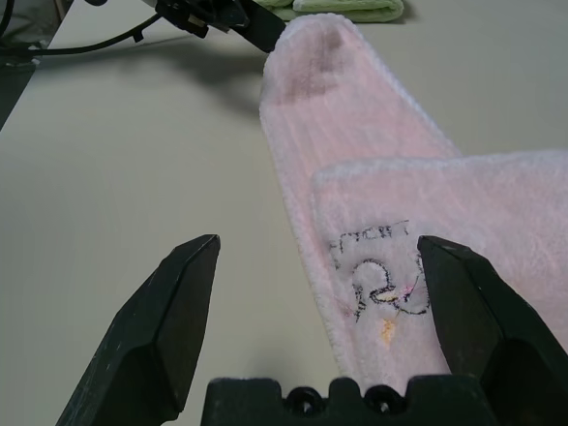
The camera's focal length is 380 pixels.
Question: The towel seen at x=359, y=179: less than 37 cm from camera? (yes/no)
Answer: Yes.

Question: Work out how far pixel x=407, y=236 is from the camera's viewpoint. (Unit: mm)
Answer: It's about 188 mm away.

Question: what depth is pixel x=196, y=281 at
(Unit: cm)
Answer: Depth: 10.4 cm.

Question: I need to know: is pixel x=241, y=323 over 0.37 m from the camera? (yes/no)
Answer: No.

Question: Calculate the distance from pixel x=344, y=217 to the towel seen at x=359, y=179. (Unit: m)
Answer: I'd say 0.024 m.

